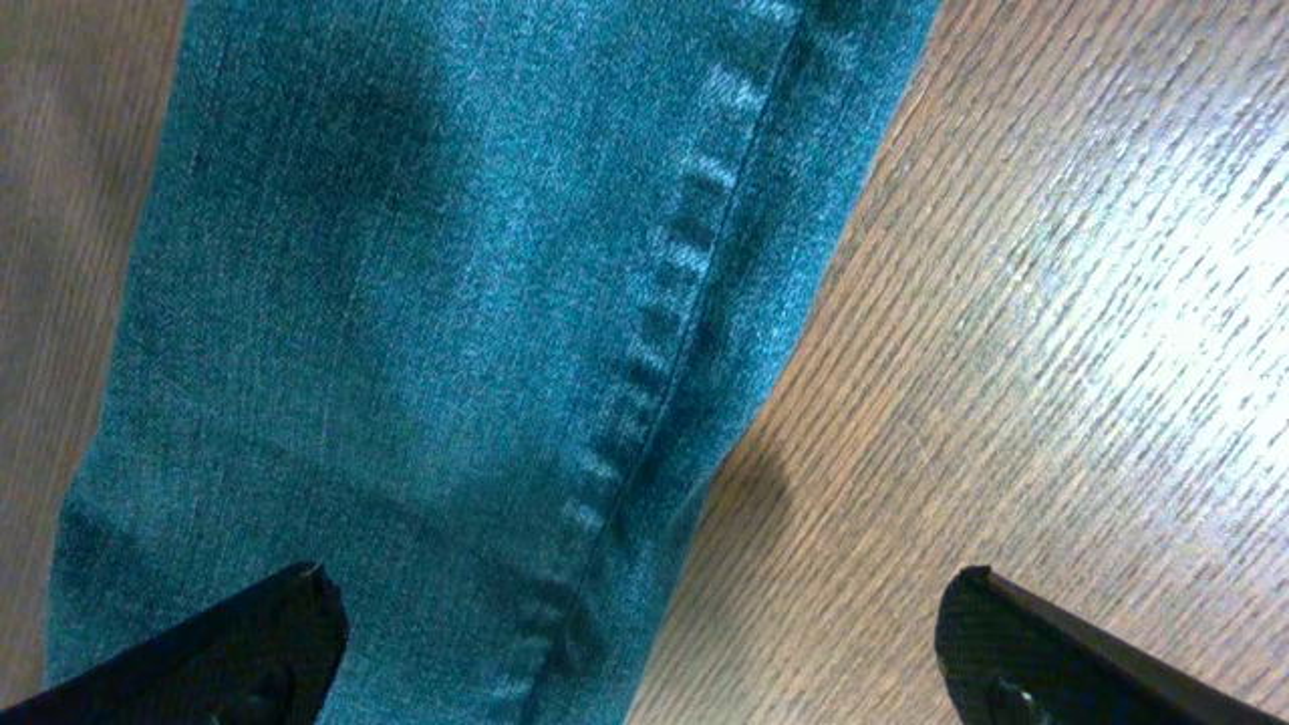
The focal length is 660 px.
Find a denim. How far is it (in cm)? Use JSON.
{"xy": [504, 198], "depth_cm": 12.4}
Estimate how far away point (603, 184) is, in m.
0.121
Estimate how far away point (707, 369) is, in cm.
12.2
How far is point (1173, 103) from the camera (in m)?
0.107
